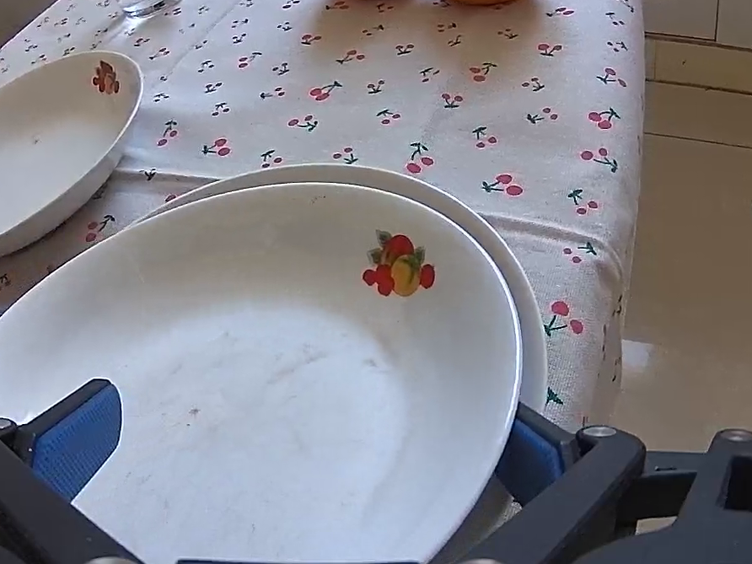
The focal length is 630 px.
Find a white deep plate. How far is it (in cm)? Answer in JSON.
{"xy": [321, 400], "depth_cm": 15.4}
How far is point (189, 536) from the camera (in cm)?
13.5
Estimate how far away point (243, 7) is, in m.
0.447
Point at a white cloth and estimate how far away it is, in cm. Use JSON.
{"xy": [513, 108], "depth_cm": 28.6}
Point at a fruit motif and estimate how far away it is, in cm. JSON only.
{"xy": [401, 271], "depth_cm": 16.5}
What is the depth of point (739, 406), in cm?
63.6
